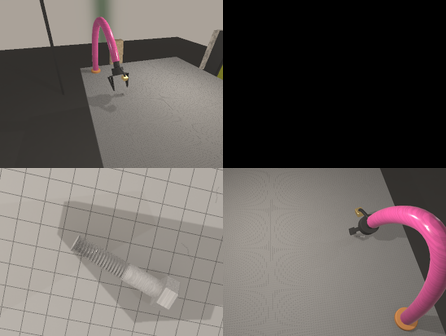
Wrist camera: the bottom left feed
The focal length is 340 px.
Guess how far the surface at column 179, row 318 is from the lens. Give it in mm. ~149 millimeters
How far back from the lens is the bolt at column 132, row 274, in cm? ~13.6 centimeters
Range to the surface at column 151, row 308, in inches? ~5.9 inches
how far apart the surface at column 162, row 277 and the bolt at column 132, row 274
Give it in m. ~0.017 meters
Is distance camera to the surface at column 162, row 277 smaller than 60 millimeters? no
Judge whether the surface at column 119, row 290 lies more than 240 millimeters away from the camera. no
